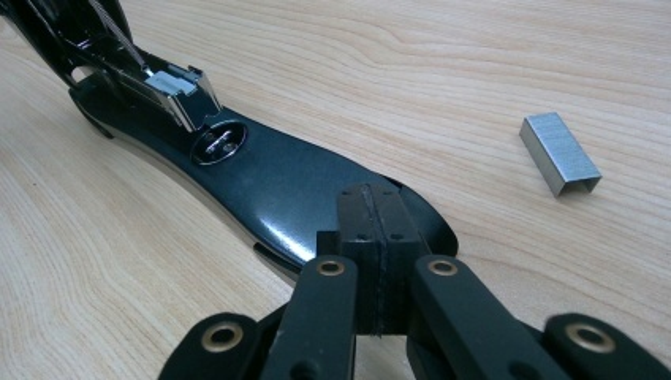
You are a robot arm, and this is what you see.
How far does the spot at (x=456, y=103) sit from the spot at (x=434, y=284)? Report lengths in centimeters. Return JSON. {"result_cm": 12.7}
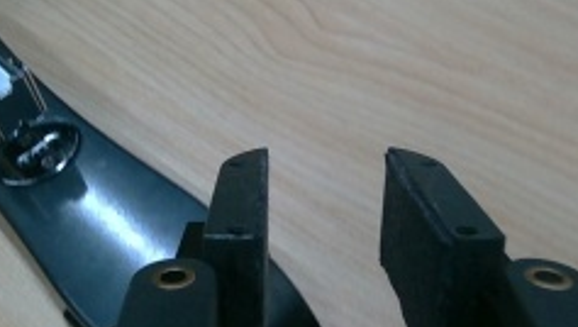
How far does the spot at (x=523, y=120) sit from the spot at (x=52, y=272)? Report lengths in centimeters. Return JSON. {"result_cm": 17.0}
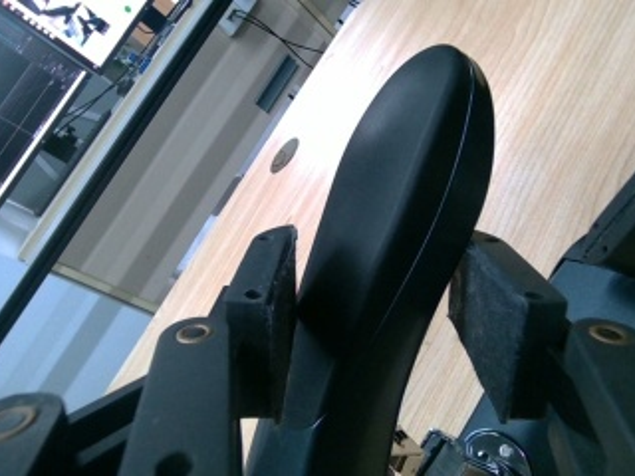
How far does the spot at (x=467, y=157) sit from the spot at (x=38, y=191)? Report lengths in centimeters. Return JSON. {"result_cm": 221.1}
